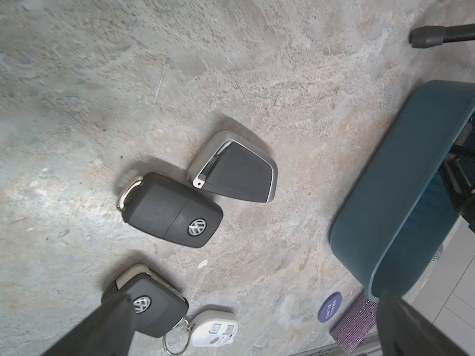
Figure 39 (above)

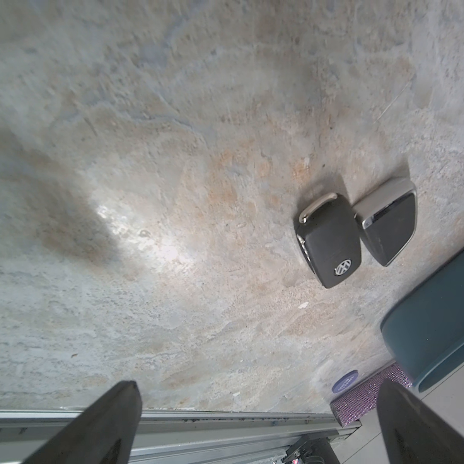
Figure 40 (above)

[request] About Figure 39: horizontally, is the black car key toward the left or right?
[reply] left
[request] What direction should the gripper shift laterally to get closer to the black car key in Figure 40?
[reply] right
